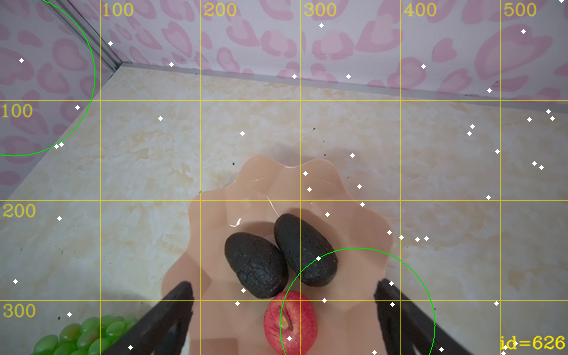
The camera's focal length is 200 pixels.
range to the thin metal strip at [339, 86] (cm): 39.6
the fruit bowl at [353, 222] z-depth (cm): 23.9
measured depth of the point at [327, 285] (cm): 24.1
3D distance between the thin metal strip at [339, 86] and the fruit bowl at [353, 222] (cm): 27.1
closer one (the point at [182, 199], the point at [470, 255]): point at [470, 255]
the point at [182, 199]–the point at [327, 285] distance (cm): 26.7
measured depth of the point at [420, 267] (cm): 24.4
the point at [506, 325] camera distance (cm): 21.0
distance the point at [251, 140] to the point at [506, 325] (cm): 39.6
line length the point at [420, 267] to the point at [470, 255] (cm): 6.1
